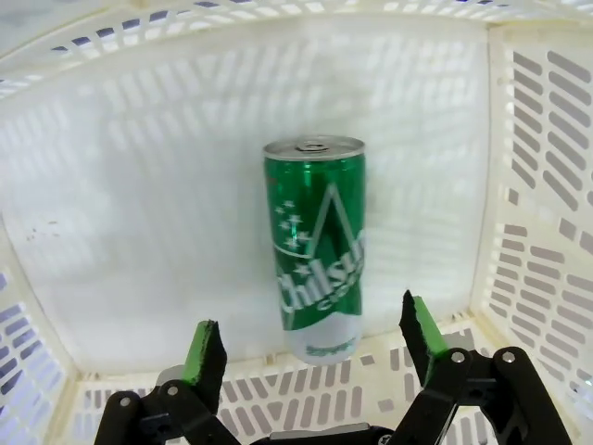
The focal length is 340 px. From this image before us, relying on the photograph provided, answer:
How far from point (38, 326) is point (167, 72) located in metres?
0.22

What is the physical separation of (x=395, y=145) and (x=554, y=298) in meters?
0.14

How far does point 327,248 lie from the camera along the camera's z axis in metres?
0.17

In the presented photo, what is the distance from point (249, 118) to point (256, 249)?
0.272 feet

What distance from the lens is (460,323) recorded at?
0.834 feet

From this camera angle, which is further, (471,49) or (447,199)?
(447,199)

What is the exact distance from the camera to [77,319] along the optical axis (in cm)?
22.1

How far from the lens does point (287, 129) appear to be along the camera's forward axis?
0.610 feet

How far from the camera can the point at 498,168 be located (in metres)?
0.20

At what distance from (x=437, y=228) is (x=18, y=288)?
1.047 feet

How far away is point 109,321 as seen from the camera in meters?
0.22

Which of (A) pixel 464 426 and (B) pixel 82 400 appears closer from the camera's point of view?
(A) pixel 464 426

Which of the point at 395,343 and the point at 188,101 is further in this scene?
the point at 395,343

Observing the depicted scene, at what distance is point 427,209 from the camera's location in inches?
8.61

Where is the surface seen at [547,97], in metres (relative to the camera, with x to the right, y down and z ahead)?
(0.142, -0.074, 0.143)

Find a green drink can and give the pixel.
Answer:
[318, 246]

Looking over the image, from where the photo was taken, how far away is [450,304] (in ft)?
0.84

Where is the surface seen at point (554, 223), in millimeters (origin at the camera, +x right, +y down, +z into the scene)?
(152, -2, 157)
